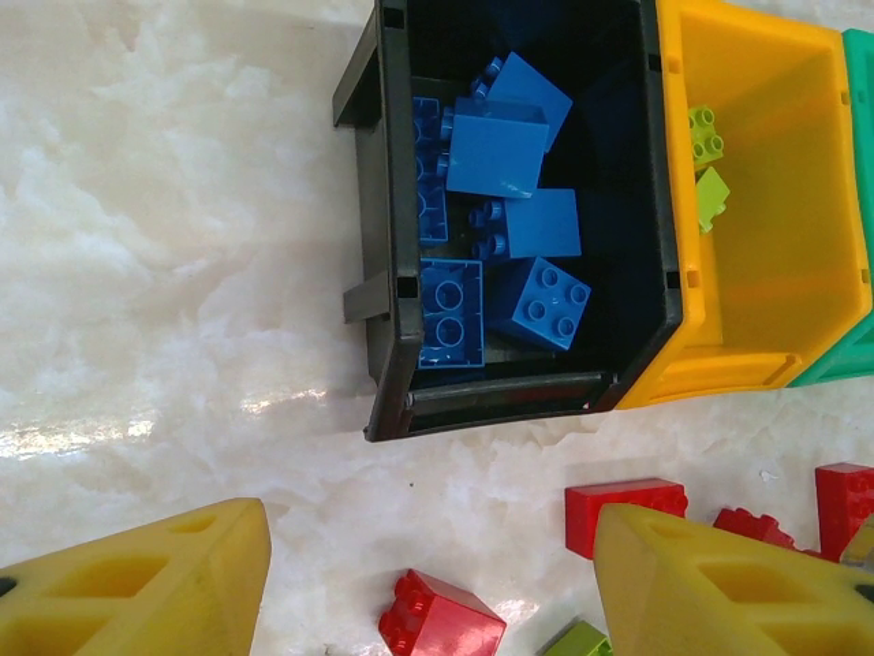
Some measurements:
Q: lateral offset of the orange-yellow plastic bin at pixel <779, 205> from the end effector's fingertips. That's 18.8cm to the right.
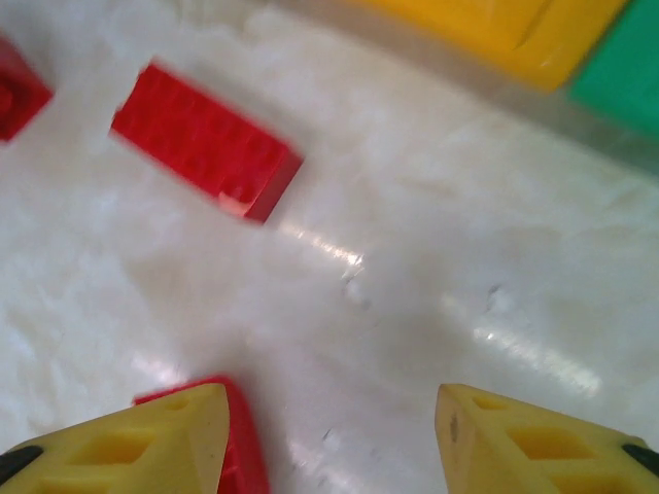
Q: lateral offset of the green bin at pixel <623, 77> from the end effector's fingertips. That's 7.5cm to the right.
